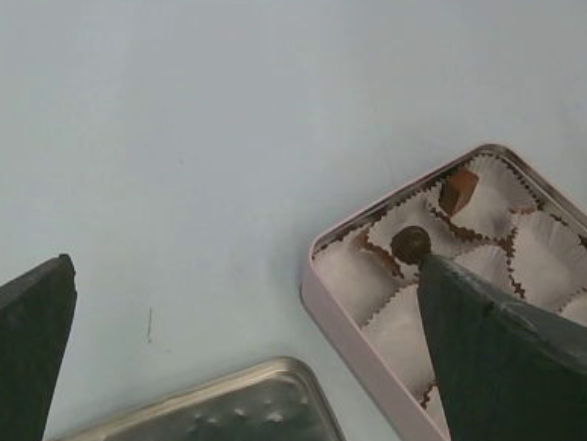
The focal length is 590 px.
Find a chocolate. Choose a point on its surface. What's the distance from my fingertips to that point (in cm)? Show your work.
Where the fingertips would meet: at (244, 272), depth ≈ 14.9 cm
Chocolate: at (413, 243), depth ≈ 42.0 cm
Ahead = object depth − fingertip depth = 42.0 − 14.9 = 27.1 cm
Right of the fingertips ≈ 11.7 cm
Down from the fingertips ≈ 1.2 cm
Straight-line distance = √(ahead² + right² + down²) = √(27.1² + 11.7² + 1.2²) = 29.5 cm
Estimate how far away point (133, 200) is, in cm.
46.4
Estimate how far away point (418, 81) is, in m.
0.542
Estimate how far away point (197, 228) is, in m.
0.450
